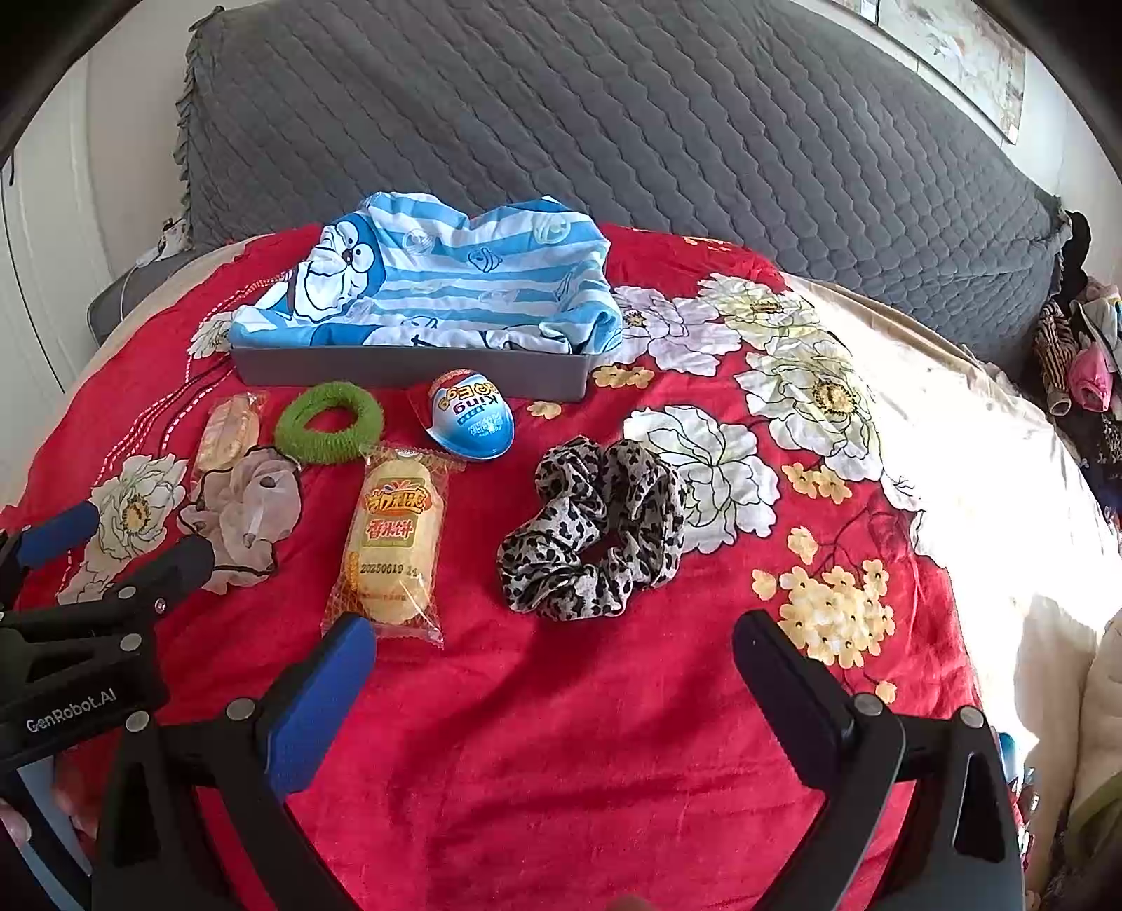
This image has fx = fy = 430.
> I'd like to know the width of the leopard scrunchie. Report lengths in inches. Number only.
3
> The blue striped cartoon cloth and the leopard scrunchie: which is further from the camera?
blue striped cartoon cloth
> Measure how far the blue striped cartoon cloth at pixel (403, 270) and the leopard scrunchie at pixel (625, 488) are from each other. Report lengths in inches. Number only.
15
